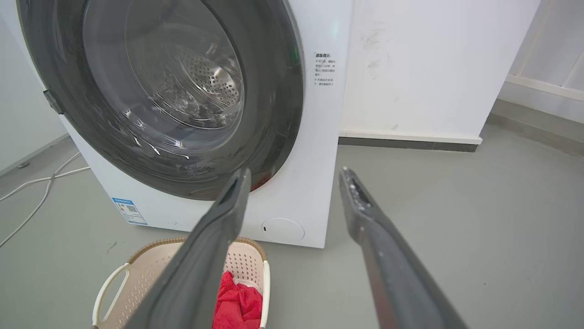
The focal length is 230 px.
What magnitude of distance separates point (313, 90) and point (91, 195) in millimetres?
1007

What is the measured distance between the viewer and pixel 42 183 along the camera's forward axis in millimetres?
937

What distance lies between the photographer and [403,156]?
3.321 feet

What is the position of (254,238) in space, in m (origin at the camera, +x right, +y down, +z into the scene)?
(-0.106, 0.223, 0.645)

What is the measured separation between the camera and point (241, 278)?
1.871ft

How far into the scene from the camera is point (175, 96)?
45.6cm

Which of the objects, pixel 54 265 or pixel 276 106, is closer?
pixel 276 106

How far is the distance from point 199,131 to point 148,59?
16.1 centimetres

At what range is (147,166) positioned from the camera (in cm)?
48.1

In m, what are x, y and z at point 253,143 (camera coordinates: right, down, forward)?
(-0.067, -0.033, 0.395)

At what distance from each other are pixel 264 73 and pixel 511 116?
1575 mm

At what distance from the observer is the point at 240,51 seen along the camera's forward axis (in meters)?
0.316

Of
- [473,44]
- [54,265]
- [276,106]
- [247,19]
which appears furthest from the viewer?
[473,44]

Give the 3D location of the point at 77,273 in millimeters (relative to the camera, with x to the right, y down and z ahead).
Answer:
(-607, 320, 603)

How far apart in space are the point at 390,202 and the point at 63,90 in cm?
91.6

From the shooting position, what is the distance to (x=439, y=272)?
0.578m

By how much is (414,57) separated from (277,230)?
79.4 centimetres

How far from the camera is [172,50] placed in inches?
15.65

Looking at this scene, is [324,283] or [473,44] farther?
[473,44]

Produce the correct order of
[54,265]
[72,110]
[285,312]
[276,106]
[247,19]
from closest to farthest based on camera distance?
[247,19] < [276,106] < [72,110] < [285,312] < [54,265]

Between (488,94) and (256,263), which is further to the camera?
(488,94)

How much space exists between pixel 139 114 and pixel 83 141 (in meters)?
0.185

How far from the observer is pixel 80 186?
91.4cm
